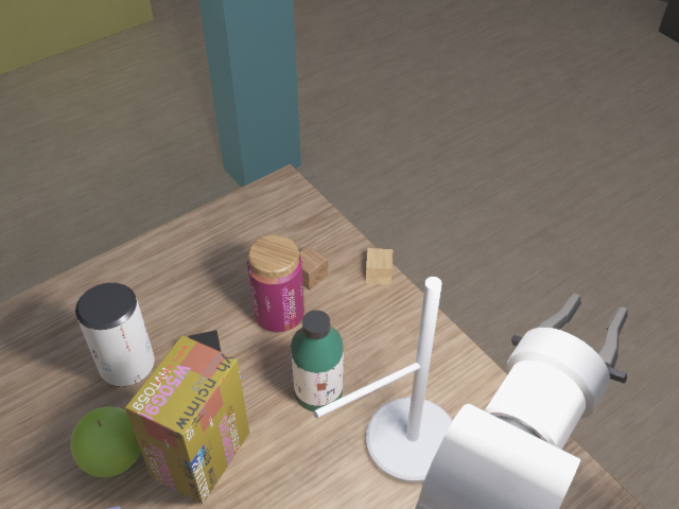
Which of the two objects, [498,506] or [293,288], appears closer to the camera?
[498,506]

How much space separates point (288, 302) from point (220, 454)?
20.1 centimetres

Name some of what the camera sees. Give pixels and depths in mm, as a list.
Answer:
- block [313,267]: 1042 mm
- can [116,333]: 886 mm
- jar [276,283]: 940 mm

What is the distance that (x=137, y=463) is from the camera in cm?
89.9

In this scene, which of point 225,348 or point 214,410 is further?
point 225,348

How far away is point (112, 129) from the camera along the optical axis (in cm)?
263.5

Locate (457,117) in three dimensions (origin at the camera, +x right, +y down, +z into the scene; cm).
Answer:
(39.7, -46.0, 268.4)

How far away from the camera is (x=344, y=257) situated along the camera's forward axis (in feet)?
3.614

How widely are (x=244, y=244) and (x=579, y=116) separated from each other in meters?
1.889

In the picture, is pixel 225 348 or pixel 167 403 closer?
pixel 167 403

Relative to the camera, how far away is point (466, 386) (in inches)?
37.95

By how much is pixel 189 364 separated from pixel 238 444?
14.5cm

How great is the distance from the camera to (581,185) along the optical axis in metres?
2.466

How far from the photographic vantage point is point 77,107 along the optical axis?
2.710 metres

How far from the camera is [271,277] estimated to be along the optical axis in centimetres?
93.4

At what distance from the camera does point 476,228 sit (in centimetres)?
234.4

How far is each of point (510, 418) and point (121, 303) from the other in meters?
0.462

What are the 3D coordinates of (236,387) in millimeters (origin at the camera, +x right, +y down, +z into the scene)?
(-107, 138, 836)
